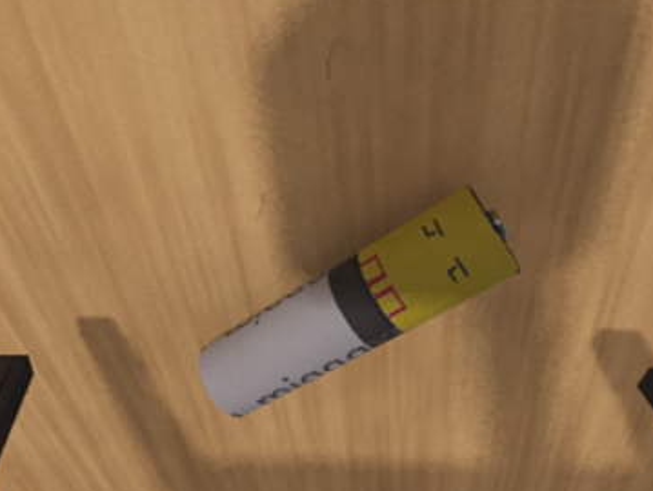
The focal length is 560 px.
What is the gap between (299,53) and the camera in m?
0.095

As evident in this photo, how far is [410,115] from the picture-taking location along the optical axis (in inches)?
4.05

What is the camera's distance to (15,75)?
3.57 inches

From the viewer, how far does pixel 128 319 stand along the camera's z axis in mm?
122

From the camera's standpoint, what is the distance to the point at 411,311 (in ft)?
0.341

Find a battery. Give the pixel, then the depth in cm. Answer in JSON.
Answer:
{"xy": [361, 304], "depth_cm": 10.4}

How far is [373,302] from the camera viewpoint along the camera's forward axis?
10.4 centimetres

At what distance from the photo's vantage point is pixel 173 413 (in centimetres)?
14.1

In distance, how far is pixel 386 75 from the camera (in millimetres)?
99
